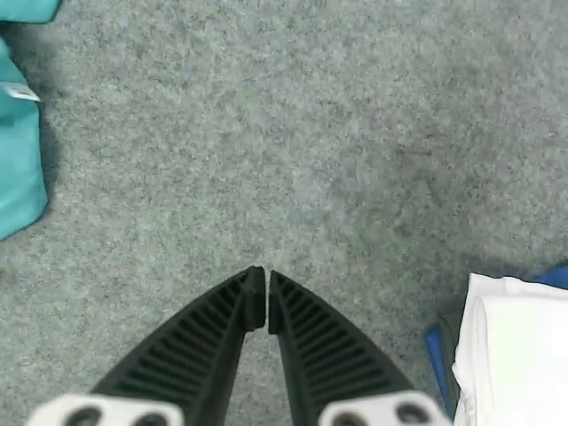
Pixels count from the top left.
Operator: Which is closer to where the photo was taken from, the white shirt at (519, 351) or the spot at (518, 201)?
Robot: The white shirt at (519, 351).
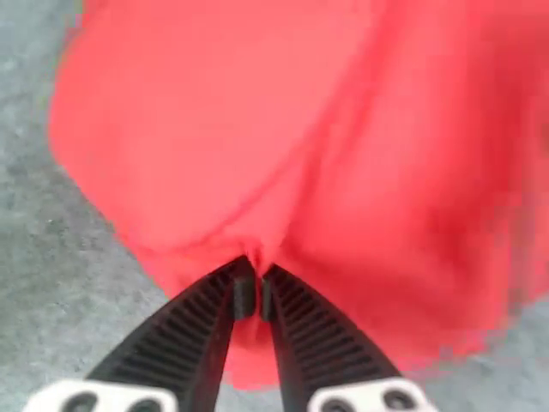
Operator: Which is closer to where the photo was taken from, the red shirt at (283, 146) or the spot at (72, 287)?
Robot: The red shirt at (283, 146).
